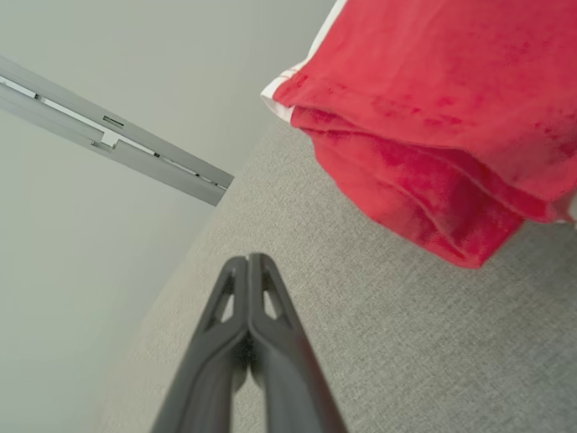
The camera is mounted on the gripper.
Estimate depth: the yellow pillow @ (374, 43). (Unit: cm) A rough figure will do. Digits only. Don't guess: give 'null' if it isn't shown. null
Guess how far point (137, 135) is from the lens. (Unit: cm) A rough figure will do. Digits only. 70
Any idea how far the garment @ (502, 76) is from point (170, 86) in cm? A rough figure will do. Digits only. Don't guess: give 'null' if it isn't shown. 64
